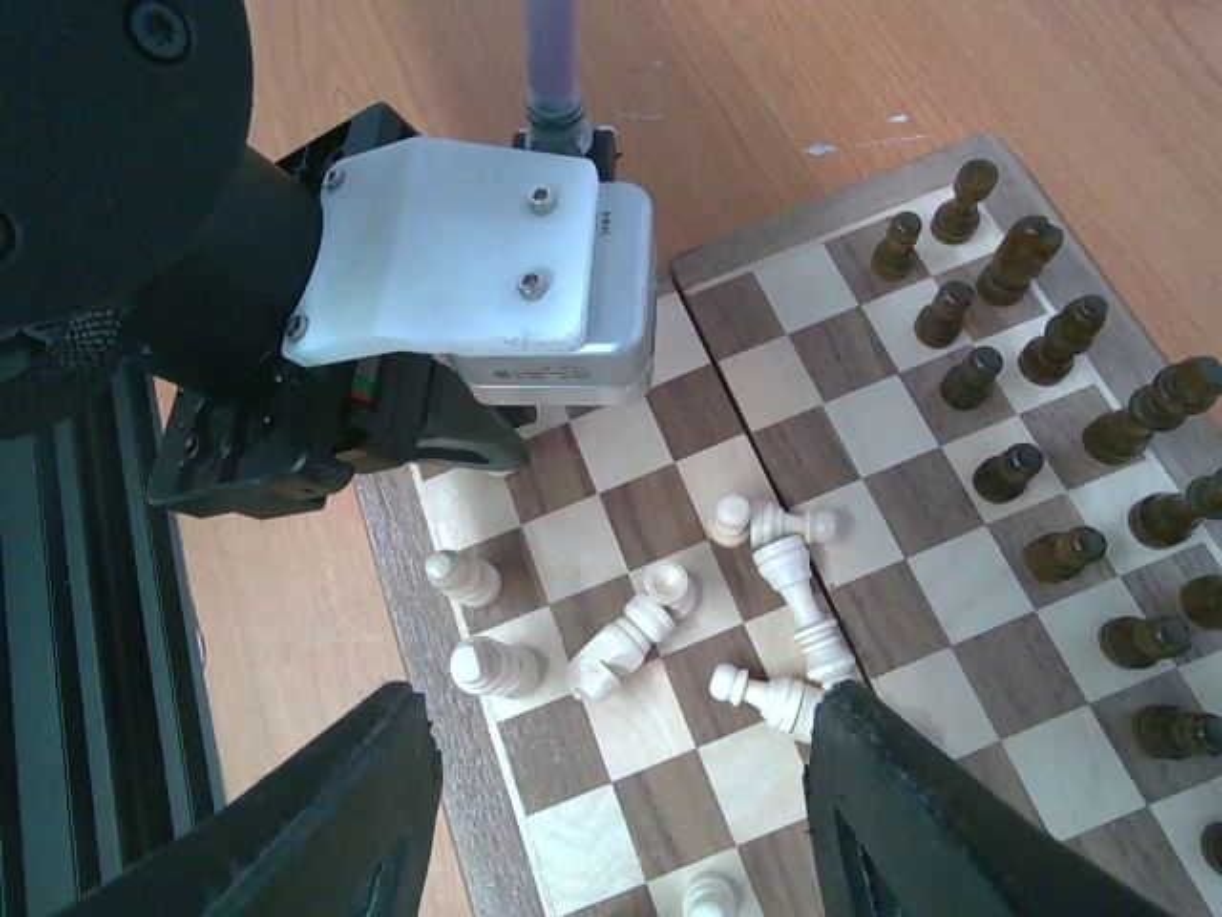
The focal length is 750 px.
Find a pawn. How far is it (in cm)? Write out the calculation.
Position in the image: (1003, 476)
Edges: (976, 492), (1044, 456)
Span in pixels = sqrt((1044 - 976)^2 + (492 - 456)^2) = 77 px
True span: about 2.6 cm
Depth = focal length * true span / span in pixels = 750 * 2.6 / 77 = 25.3 cm
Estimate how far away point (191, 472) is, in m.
0.181
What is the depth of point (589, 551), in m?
0.264
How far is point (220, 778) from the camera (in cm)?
28.1
